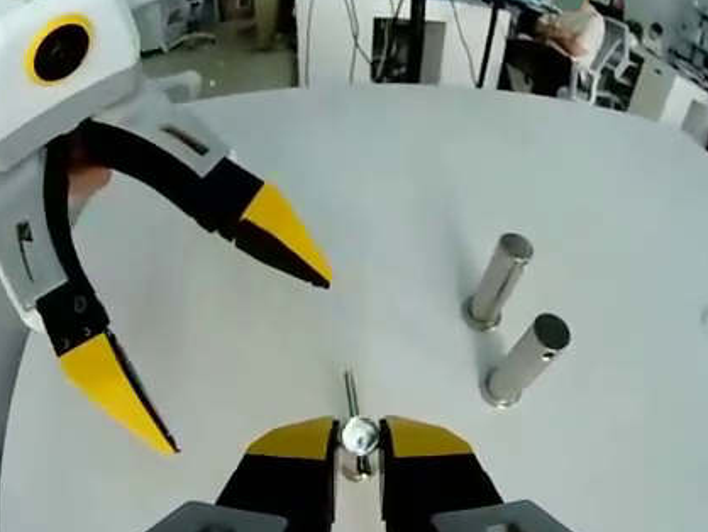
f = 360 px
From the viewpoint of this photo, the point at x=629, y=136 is 454 millimeters away.
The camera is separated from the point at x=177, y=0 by 2705 millimeters.
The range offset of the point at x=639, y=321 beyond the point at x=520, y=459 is 57 millimeters.
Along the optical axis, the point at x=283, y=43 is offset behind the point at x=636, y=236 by 2664 millimeters.
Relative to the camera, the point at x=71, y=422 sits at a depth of 150 millimeters.
